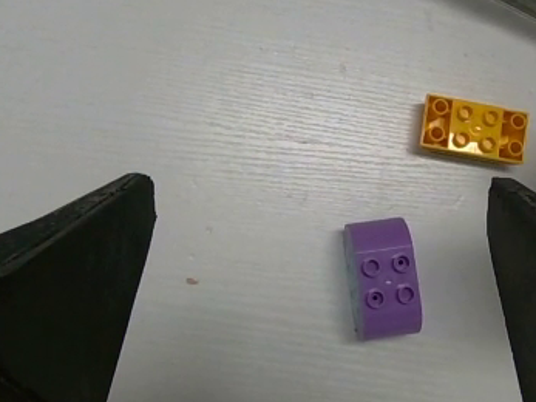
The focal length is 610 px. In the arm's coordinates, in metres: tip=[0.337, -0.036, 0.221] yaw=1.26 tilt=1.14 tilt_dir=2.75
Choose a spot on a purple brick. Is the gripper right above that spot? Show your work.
Purple brick: pixel (385, 277)
Where the gripper would land: (274, 242)
Offset right in the image ~ 0.056 m
Offset up in the image ~ -0.020 m
Image right, in the arm's axes = (cos(yaw), sin(yaw)) = (cos(1.26), sin(1.26)) = (0.306, 0.952)
Image up, in the arm's axes = (-sin(yaw), cos(yaw)) = (-0.952, 0.306)
Move = offset right * image right + offset up * image up = 0.056 * (0.306, 0.952) + (-0.020) * (-0.952, 0.306) = (0.036, 0.047) m
Goal = tip + move = (0.337, -0.036) + (0.036, 0.047) = (0.373, 0.011) m
Length of the move = sqrt(0.036**2 + 0.047**2) = 0.059 m
Lined up (within 0.02 m)? 0.059 >= 0.02, so no
